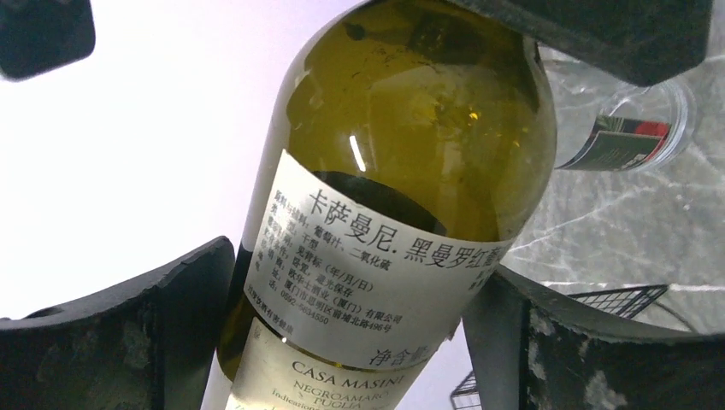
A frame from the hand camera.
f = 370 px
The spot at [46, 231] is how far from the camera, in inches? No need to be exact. 20
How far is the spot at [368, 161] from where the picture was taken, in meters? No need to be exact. 0.08
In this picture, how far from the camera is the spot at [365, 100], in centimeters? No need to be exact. 8
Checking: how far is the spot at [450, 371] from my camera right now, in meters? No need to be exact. 0.60
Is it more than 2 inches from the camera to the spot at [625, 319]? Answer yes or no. yes
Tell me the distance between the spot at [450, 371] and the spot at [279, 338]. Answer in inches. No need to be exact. 23
